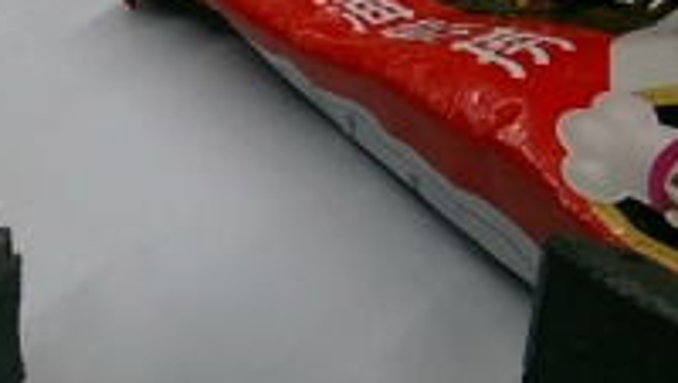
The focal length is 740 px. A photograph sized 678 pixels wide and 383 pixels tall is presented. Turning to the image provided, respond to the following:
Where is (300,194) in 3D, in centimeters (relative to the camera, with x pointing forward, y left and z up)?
(16.6, 0.9, -0.1)

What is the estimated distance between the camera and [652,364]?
0.254ft

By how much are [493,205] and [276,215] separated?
0.154ft

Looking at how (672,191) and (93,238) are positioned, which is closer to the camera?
(672,191)

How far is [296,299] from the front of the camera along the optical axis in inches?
5.76

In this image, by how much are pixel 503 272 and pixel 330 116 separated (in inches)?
2.03

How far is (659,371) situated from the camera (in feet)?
0.251

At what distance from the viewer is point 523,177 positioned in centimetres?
12.9

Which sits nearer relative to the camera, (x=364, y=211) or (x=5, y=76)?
(x=364, y=211)

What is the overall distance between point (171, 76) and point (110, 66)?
1.8 centimetres

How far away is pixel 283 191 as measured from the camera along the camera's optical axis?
0.545 feet

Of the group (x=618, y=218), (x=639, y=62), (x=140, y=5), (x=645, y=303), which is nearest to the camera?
(x=645, y=303)

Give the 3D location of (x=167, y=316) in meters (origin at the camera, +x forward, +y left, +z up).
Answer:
(0.141, 0.034, -0.025)

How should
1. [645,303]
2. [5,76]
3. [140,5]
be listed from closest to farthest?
[645,303] < [5,76] < [140,5]

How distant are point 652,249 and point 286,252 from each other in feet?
0.221

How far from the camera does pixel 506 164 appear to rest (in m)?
0.131

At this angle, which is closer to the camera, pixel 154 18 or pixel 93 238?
pixel 93 238

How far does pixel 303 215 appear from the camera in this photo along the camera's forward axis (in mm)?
162

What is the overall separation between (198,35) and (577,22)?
0.096 meters

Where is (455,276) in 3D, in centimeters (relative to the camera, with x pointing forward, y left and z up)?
(15.3, -2.3, -1.7)

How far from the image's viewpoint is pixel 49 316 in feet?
0.454

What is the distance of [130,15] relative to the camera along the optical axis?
0.683ft
